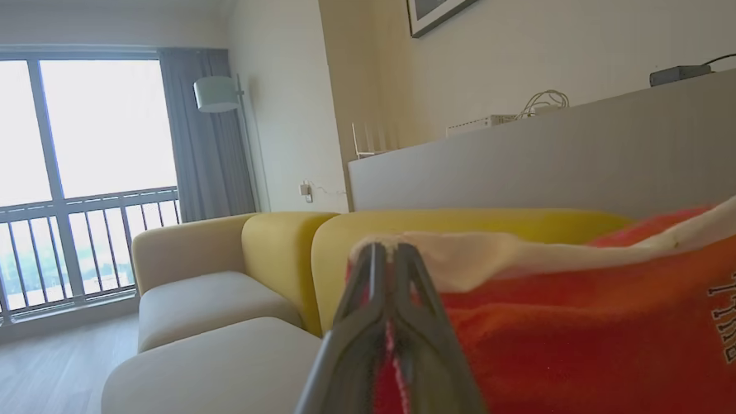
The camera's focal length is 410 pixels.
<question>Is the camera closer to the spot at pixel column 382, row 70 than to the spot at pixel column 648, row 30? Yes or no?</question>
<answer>No.</answer>
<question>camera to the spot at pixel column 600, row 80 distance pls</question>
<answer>104 cm.</answer>
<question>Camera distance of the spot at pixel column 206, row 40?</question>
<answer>363 cm.</answer>
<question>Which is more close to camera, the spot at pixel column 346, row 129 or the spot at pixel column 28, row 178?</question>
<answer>The spot at pixel column 346, row 129.</answer>
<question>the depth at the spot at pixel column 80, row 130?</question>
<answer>338 cm.</answer>
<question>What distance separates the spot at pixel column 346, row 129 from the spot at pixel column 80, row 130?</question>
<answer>271 cm.</answer>
